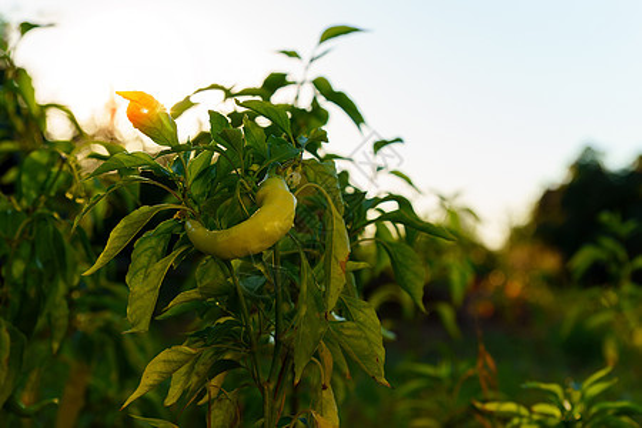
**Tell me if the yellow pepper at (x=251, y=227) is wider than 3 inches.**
No

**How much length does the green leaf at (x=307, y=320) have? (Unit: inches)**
4.9

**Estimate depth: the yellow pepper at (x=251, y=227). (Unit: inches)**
33.7

